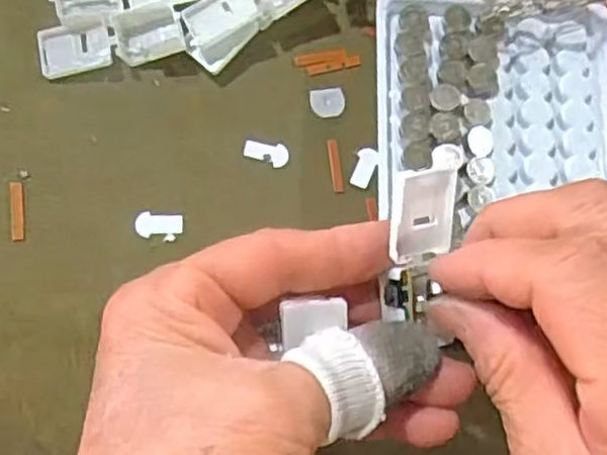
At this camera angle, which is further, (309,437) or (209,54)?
(209,54)

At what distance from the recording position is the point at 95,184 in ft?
0.865

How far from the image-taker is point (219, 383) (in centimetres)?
17.1

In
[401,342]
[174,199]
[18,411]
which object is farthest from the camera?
[174,199]

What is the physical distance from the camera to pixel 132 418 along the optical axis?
0.170 meters

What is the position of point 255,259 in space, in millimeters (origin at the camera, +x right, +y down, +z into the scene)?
(-13, 9, 197)

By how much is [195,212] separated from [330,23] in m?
0.097

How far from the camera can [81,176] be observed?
0.263m

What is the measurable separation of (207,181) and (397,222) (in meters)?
0.095

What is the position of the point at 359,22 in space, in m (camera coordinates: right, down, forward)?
(0.023, -0.084, 0.294)

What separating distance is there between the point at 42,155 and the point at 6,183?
0.66 inches

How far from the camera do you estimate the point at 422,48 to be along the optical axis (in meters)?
0.275

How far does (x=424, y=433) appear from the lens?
0.207 m

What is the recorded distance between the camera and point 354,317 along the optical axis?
0.219m

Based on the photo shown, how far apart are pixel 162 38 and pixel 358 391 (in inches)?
6.33

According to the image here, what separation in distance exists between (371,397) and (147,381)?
0.186 ft

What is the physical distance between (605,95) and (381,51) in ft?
0.289

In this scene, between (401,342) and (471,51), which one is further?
(471,51)

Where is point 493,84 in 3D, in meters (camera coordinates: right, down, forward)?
(0.072, -0.055, 0.276)

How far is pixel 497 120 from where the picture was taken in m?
0.275

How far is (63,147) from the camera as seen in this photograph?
26.5cm

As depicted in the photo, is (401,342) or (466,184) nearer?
(401,342)

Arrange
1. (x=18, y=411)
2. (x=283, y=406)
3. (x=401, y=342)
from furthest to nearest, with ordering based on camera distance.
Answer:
1. (x=18, y=411)
2. (x=401, y=342)
3. (x=283, y=406)
